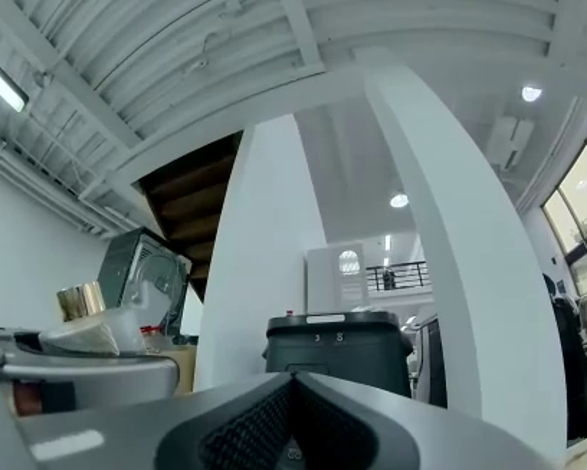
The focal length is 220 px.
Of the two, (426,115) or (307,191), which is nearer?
(426,115)

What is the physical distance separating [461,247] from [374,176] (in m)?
5.44

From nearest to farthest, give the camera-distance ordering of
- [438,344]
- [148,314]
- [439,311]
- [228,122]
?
[439,311]
[438,344]
[148,314]
[228,122]

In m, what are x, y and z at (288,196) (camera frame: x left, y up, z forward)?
(0.045, 0.348, 1.954)

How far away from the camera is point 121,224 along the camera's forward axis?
2.37 meters

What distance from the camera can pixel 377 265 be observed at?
5.69 m

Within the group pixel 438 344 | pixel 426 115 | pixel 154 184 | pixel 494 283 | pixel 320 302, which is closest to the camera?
pixel 494 283

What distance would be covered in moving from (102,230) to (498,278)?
3.69 meters

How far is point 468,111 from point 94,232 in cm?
617.0

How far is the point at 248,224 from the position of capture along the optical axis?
1.16m

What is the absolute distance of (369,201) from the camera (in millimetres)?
5852

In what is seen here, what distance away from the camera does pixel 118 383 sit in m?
0.08

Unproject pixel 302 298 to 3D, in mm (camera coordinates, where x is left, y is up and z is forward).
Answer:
(-81, -550, 1841)

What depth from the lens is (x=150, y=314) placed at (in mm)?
1304

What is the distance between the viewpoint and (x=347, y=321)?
2.170 ft

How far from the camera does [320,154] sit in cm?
509.8

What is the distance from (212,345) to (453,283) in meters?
0.81

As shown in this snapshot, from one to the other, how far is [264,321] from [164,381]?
3.606 feet

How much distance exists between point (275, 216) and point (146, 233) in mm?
974

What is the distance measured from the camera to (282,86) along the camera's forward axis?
4.210ft

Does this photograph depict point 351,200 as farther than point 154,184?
Yes

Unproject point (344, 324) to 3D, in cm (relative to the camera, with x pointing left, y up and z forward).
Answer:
(-16.9, -29.1, 66.5)
